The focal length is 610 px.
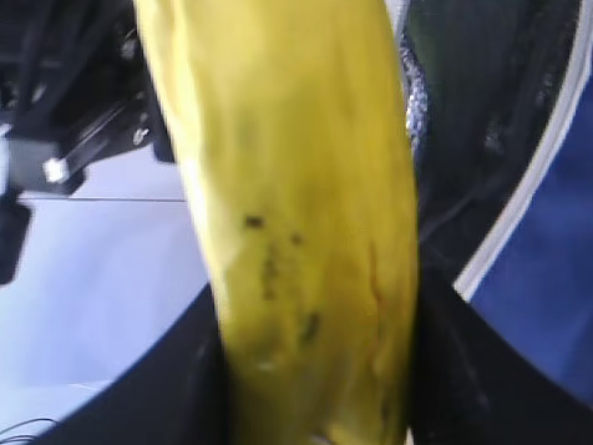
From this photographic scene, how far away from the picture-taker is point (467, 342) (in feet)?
0.288

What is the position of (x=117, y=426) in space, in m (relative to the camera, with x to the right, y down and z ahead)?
(-0.020, 0.023, 0.072)

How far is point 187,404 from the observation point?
7.6 cm

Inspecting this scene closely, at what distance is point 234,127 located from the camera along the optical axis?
0.241 ft

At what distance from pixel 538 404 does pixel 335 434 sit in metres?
0.030

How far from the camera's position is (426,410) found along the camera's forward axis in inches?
3.89

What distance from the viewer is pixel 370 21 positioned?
0.073 meters

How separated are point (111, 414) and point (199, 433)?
11 millimetres

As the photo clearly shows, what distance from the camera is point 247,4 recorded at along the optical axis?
6.9cm

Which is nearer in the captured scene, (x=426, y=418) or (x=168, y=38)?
(x=168, y=38)

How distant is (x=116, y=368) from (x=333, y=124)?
127.5cm

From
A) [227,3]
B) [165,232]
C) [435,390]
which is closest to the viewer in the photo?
[227,3]

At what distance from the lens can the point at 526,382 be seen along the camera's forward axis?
78mm

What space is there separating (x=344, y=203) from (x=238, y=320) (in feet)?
0.071

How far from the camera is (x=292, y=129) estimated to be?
0.073m

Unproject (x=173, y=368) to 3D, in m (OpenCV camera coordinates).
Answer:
(-0.016, 0.019, 0.084)

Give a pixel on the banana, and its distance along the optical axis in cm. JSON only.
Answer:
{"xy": [302, 213], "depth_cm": 7.7}

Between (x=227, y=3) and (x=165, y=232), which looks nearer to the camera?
(x=227, y=3)
